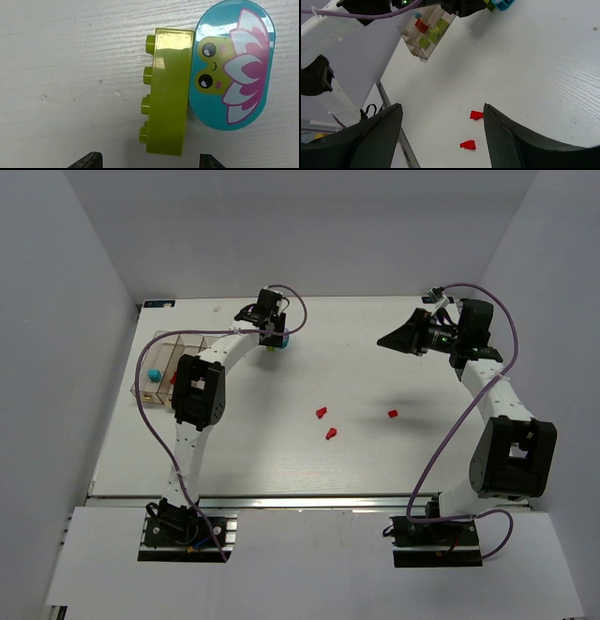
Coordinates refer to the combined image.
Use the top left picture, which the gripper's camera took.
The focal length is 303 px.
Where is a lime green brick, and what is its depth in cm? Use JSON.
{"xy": [167, 91], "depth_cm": 15.1}
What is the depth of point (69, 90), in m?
0.189
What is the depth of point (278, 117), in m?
0.179
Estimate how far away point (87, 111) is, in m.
0.190
